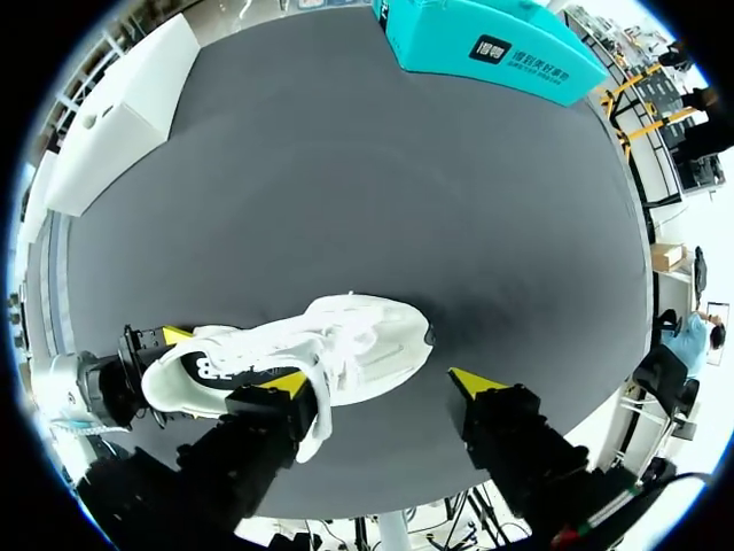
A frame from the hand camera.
What distance is point <207, 158> from the camera at (inches)? No need to be exact. Tell me briefly.
That's 9 inches.
Please tell me the depth of point <512, 119> as seen from the camera. Measure in inches. No need to be exact. Tell me briefly.
That's 11 inches.
How far away from the viewer does point <352, 439> sit (inches)? No need to be exact. Tell me briefly.
Point <352, 439> sits about 10 inches away.
Need depth of point <496, 137> from the camera. Measure in inches. No need to be exact. Tell me briefly.
It's roughly 11 inches from the lens.
